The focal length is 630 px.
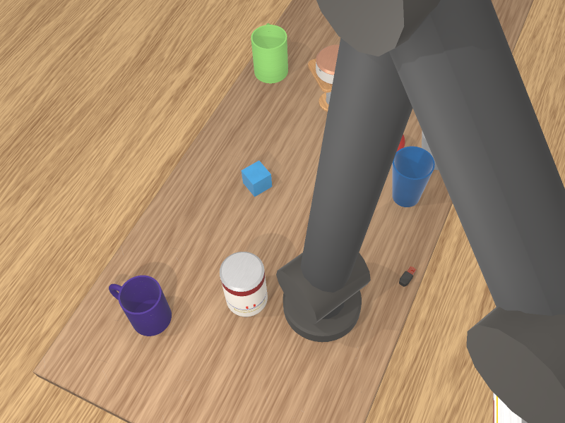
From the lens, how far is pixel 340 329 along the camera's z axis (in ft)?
3.473

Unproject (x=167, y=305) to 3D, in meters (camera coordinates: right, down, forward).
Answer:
(-0.197, 0.162, 1.090)

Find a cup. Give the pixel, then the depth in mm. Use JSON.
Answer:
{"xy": [412, 168], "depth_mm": 1209}

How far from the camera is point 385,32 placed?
1.432 feet

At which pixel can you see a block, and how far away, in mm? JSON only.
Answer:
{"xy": [256, 178], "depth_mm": 1223}

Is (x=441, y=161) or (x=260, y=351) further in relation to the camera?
(x=260, y=351)

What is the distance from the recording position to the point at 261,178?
1.223 metres

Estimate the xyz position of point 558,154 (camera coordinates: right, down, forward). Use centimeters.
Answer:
(101.4, -20.9, 233.2)

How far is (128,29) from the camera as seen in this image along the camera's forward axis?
2.780 meters

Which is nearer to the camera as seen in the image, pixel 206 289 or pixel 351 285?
pixel 351 285

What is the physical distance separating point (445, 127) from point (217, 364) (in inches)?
28.77

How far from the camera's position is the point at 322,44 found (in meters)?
1.478

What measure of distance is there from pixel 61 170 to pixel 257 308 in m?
1.530

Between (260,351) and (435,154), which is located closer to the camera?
(435,154)

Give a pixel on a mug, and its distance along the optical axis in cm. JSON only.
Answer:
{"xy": [270, 59], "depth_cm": 135.5}

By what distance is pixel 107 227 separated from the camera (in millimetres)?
2227

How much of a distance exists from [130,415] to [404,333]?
44.88 inches

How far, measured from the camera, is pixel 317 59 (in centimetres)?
126.6

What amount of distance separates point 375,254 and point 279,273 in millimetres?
239

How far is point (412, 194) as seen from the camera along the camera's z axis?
3.864 feet
